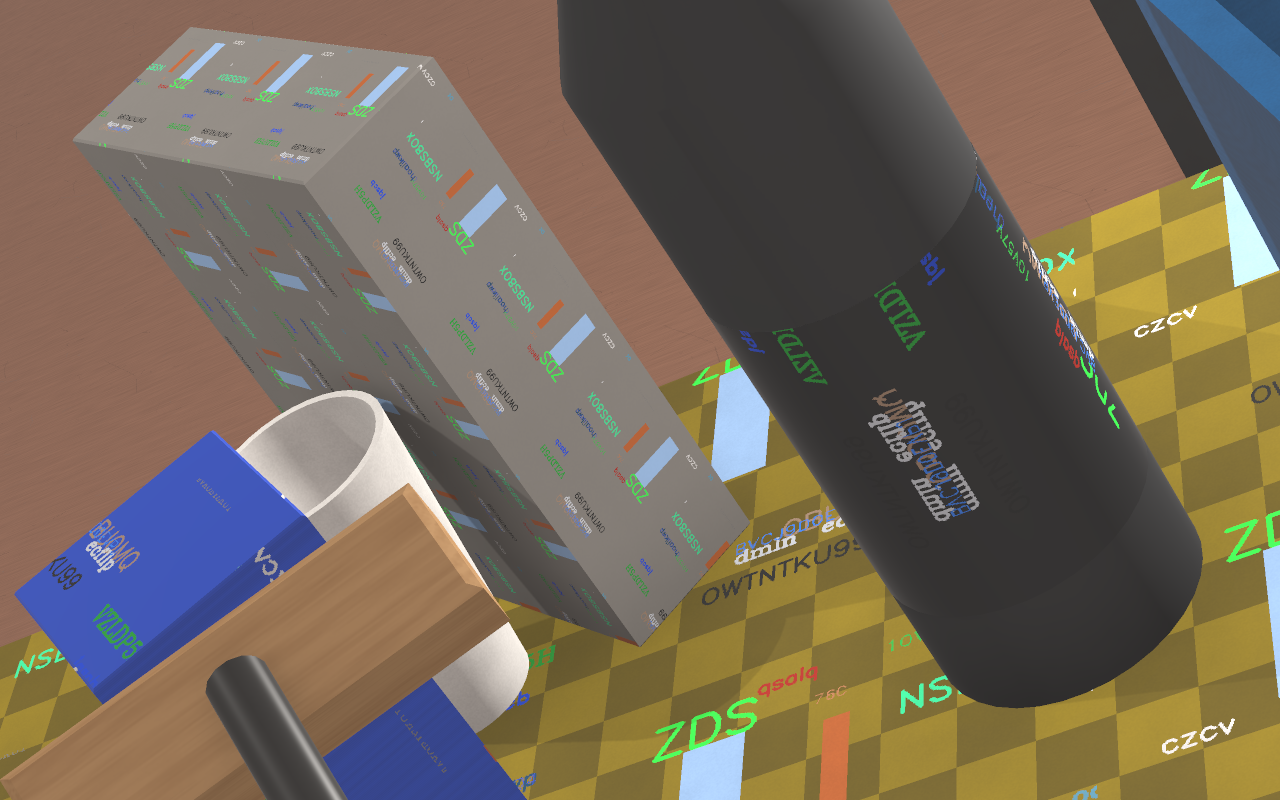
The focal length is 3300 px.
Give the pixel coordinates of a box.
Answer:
(419,310)

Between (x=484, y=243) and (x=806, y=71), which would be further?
(x=484, y=243)

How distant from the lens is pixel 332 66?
104.3cm

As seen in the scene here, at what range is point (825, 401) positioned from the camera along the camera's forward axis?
2.989 ft

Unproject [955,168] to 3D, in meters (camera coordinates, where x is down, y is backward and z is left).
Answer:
(-0.063, -0.895, -0.086)

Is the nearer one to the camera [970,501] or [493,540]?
[970,501]

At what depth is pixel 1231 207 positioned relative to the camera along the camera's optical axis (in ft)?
3.647

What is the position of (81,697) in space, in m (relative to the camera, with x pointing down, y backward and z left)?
(0.113, -1.258, 0.213)

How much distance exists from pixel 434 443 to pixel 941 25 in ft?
6.690

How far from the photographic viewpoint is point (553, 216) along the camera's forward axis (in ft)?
10.404

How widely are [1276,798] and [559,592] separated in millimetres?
297

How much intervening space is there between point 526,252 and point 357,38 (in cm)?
271.5

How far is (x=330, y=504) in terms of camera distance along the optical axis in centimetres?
104.4

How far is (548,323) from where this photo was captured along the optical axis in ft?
3.456

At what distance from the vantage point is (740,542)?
1113 millimetres

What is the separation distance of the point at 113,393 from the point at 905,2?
2.969 ft

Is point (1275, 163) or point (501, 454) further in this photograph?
point (501, 454)

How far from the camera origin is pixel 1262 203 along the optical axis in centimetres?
92.5
